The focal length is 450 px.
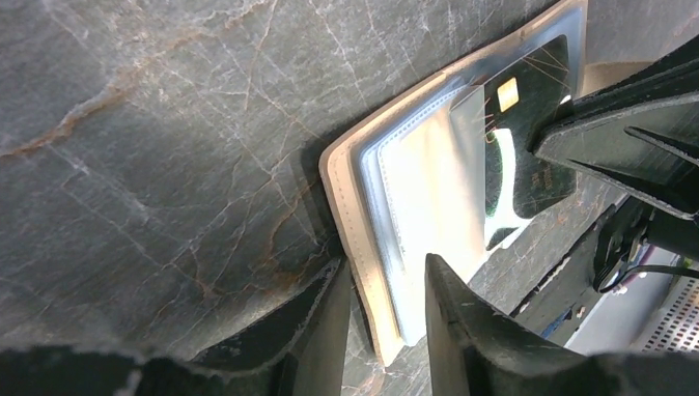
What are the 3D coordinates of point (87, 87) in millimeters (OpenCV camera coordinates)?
(-49, -21, 89)

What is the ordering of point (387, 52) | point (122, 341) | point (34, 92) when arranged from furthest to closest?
point (387, 52) > point (122, 341) > point (34, 92)

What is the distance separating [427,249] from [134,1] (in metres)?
0.12

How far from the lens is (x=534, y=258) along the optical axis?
0.27m

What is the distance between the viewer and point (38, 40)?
3.22 inches

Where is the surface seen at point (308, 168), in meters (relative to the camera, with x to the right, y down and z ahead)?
(-0.011, -0.008, 0.129)

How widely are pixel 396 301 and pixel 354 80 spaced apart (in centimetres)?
8.2

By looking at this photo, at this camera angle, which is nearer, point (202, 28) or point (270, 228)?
point (202, 28)

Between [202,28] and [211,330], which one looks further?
[211,330]

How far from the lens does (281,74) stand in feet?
0.37

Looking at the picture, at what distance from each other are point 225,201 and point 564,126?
0.437 feet

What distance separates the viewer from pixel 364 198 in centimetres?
13.9

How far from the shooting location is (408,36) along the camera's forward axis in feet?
0.45

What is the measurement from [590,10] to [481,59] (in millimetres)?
92

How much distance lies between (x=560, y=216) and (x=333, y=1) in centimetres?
22.0

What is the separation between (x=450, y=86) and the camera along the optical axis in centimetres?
15.1

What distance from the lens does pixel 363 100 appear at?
0.13 metres

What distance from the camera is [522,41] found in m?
0.17

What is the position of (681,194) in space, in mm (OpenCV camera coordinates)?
(146, -2, 183)

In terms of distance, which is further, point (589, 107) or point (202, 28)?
point (589, 107)

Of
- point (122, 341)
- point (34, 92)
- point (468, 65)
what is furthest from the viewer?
point (468, 65)

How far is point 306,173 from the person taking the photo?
0.13 meters

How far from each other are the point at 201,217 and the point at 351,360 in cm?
9.4
